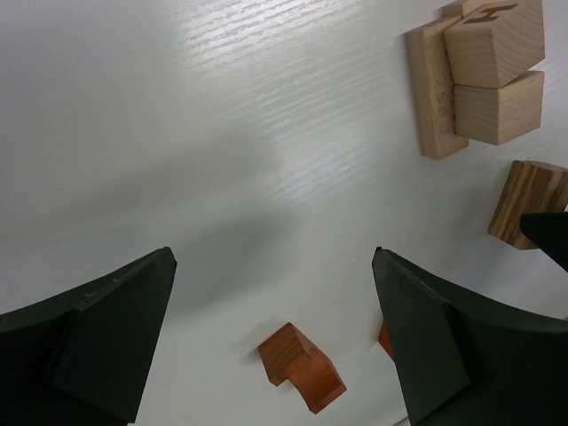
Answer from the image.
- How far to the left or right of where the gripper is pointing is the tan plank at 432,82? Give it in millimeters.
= 87 right
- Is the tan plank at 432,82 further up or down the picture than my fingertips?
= up
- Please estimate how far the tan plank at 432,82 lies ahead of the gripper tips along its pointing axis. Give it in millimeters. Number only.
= 93
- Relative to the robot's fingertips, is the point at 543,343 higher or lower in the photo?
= lower
